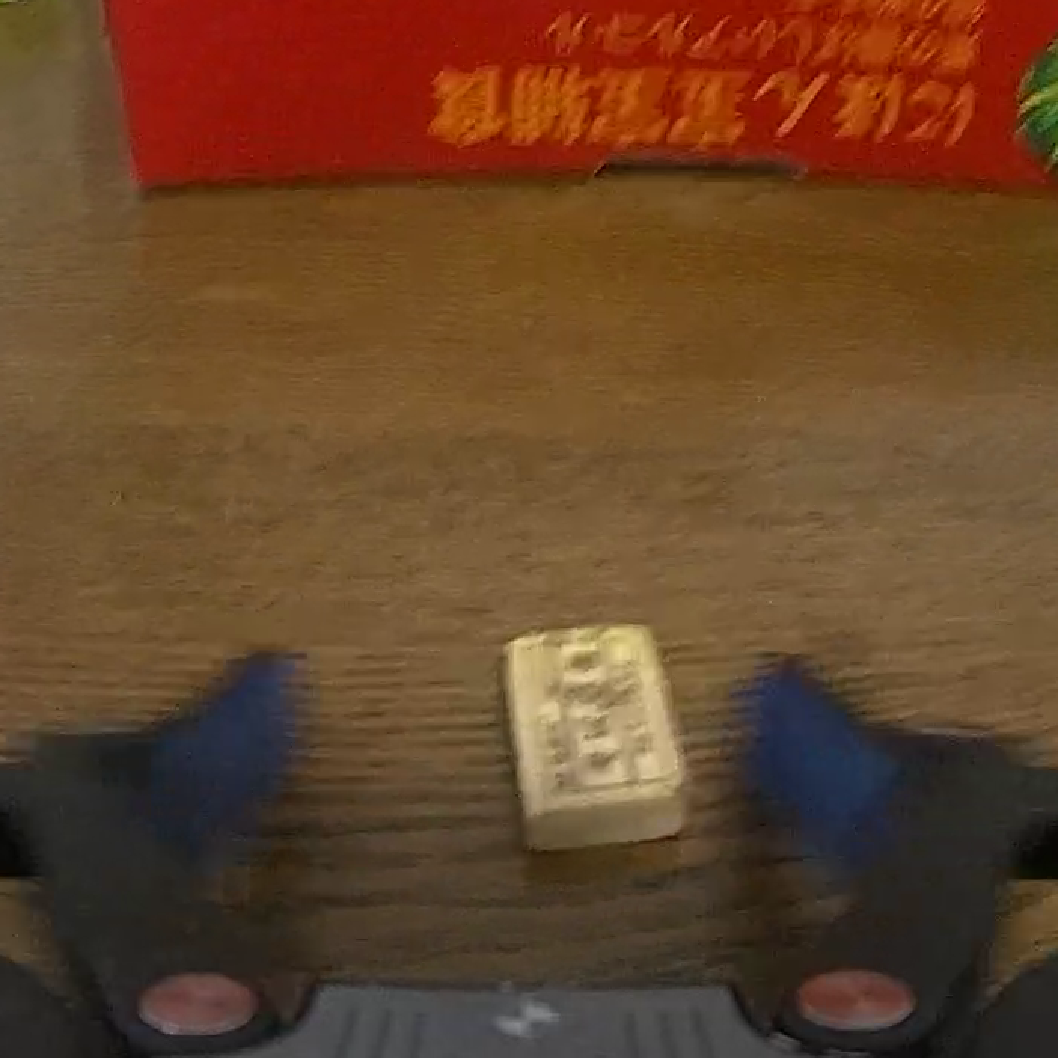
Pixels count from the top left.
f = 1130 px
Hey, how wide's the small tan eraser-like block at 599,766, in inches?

Around 0.9 in across.

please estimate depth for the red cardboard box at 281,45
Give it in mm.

Its depth is about 279 mm.

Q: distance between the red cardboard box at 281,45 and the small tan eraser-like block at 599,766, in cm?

20.8 cm or so.

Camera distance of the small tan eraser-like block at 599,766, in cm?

It's 14.6 cm away.

